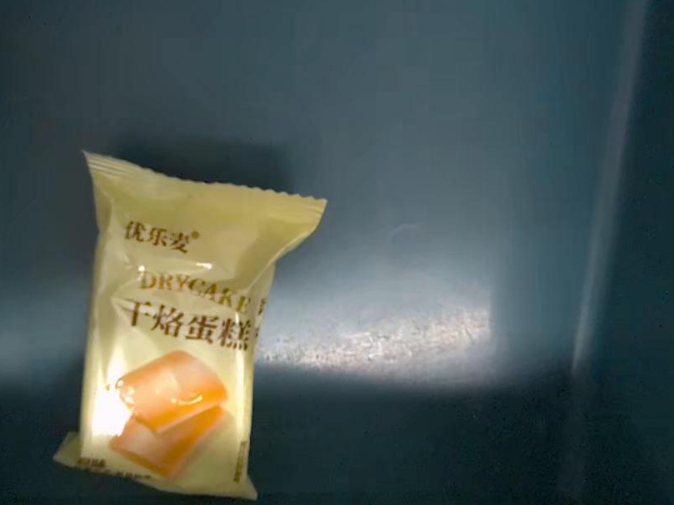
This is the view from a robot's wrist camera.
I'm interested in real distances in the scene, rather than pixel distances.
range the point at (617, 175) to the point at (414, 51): 0.061m
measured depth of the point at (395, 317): 0.156m
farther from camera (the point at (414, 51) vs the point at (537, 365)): The point at (537, 365)
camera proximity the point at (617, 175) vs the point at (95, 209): The point at (95, 209)
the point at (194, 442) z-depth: 0.135m
